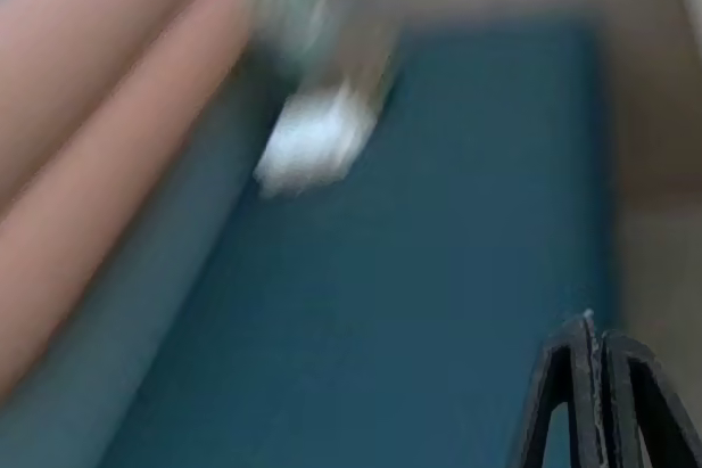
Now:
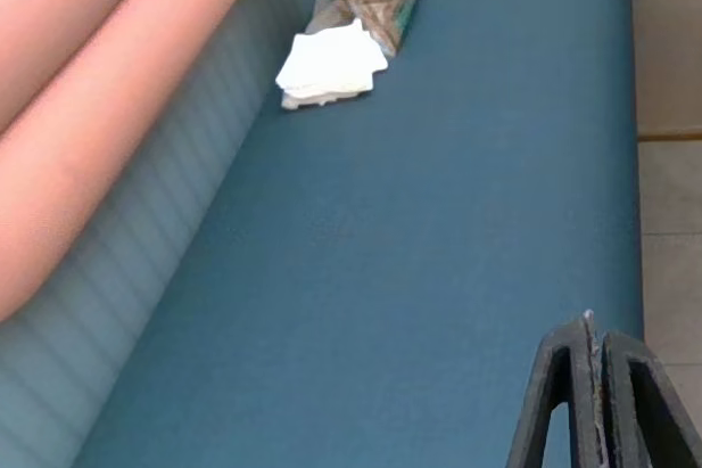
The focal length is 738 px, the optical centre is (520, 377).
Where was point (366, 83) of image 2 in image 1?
[342, 170]
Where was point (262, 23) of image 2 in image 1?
[243, 115]
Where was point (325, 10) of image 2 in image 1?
[307, 93]
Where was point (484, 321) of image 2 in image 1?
[465, 389]
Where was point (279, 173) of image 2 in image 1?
[262, 255]
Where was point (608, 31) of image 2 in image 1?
[573, 110]
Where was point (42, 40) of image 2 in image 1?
[34, 138]
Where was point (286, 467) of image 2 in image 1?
out of view
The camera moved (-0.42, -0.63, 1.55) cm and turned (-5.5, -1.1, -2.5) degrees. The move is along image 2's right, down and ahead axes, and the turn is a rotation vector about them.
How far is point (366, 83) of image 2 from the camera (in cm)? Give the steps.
In image 1: (342, 170)
Lens distortion: small
With the camera's turn undone = (342, 170) rotated by (5.5, 1.1, 2.5) degrees = (362, 85)
Shift in x = 362 - 366 = -4 px, too small to triangulate
Estimated depth ~ 101.8 cm
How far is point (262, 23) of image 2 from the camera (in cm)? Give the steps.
In image 1: (243, 115)
Lens distortion: small
With the camera's turn undone = (243, 115) rotated by (5.5, 1.1, 2.5) degrees = (262, 22)
Shift in y = 22 - 23 = -1 px, too small to triangulate
Estimated depth ~ 103.1 cm
